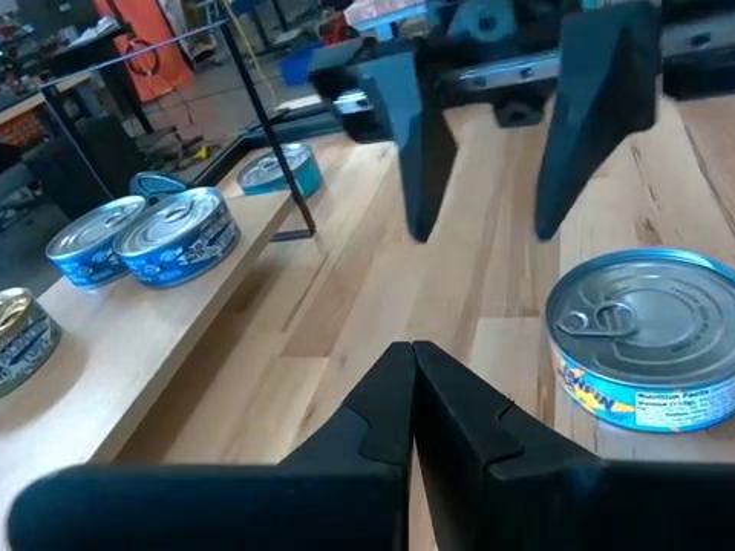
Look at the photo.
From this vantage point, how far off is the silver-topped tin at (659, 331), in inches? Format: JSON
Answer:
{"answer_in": 8.1}
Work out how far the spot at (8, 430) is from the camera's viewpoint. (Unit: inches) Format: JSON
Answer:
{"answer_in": 10.9}
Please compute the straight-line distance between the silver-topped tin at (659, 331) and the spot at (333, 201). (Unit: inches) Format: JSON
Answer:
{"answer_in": 13.0}
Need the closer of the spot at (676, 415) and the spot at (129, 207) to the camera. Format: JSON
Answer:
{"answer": "spot at (676, 415)"}
